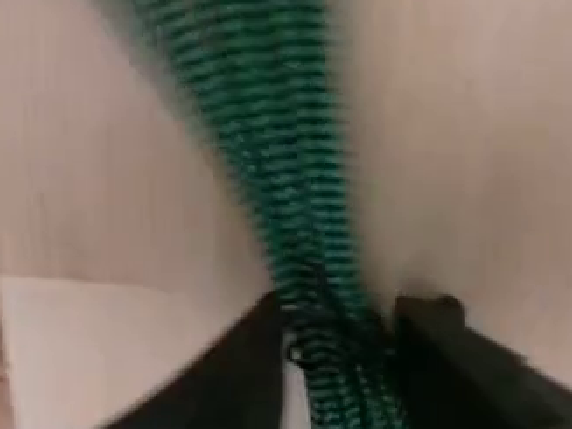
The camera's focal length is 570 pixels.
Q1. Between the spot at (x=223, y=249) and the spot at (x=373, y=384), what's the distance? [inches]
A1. 1.4

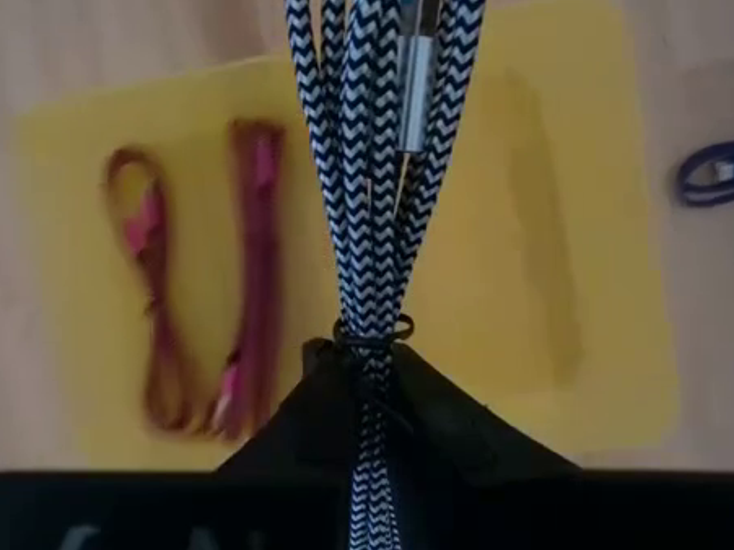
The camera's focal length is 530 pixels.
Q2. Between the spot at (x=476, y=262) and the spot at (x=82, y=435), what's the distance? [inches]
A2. 9.3

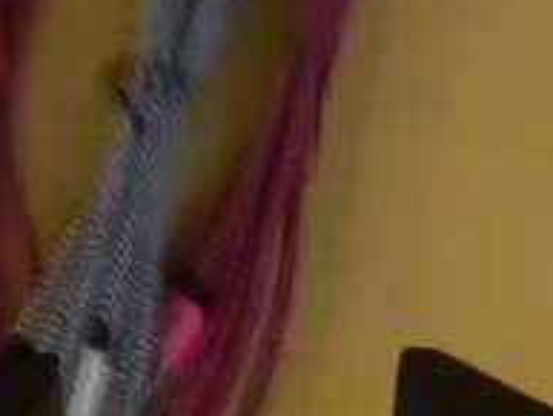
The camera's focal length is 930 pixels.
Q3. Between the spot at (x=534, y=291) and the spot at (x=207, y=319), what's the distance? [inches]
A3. 3.6

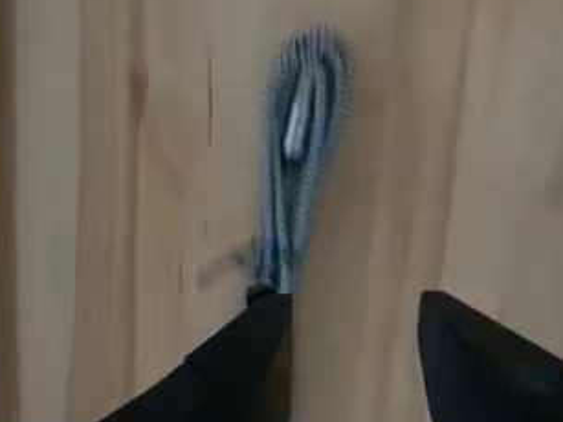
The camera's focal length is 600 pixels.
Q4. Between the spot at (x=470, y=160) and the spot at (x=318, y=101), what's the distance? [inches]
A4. 2.2

